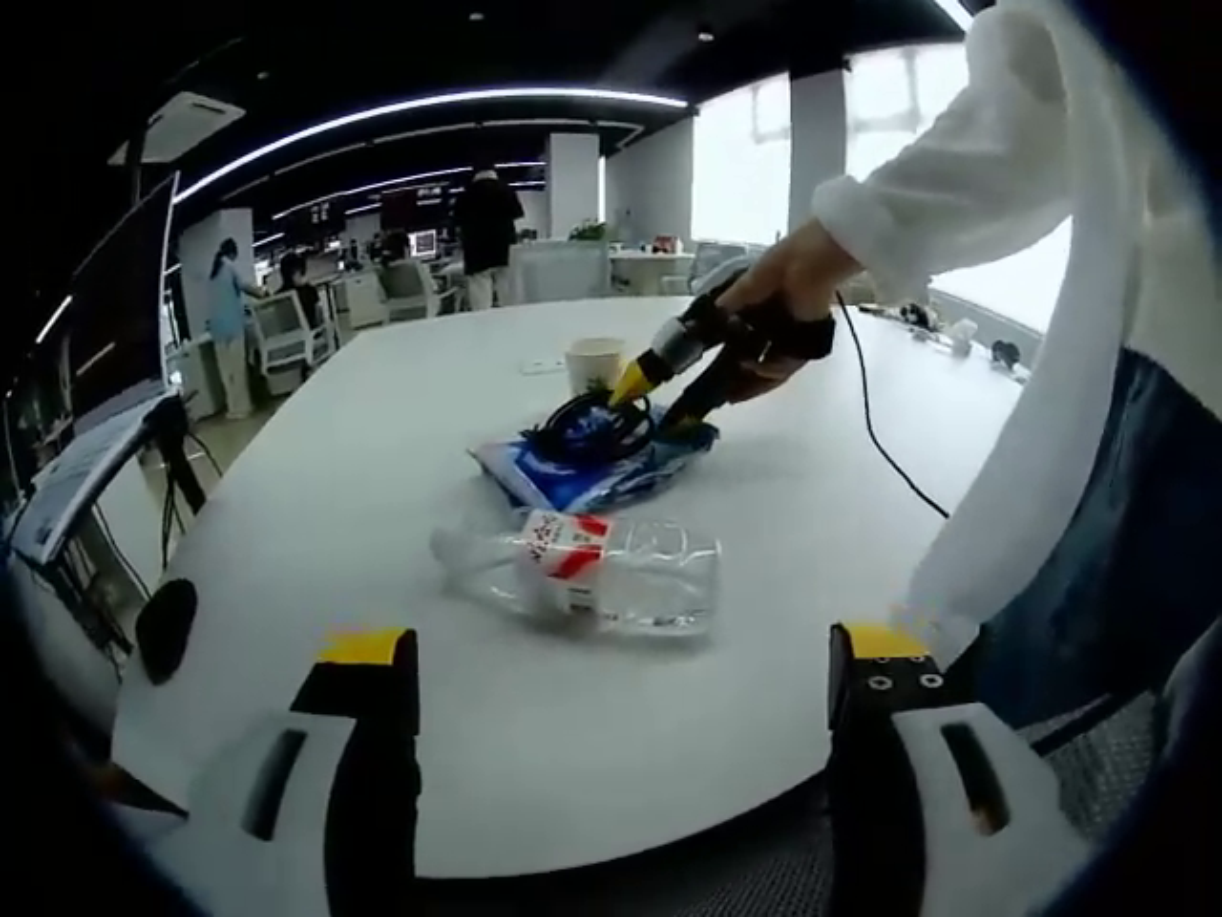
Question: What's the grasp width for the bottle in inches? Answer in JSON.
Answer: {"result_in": 2.3}

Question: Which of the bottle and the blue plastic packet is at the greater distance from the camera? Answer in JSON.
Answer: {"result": "blue plastic packet"}

